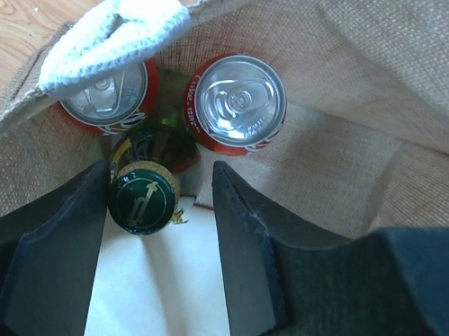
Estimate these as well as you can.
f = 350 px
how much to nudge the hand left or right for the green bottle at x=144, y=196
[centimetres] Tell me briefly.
0.5 cm to the left.
